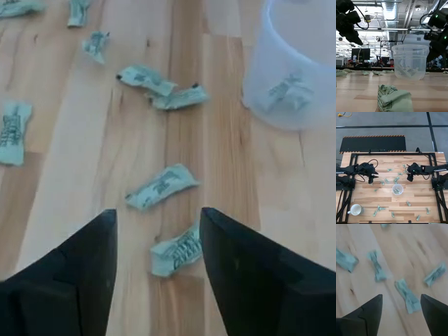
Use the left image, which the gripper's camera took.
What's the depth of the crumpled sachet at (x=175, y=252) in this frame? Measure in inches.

8.7 in

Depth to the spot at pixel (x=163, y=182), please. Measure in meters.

0.247 m

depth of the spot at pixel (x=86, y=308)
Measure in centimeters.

5.9 cm

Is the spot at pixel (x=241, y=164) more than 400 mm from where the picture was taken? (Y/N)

N

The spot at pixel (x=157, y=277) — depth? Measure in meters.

0.221 m

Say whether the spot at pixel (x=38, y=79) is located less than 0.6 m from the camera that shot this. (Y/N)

Y

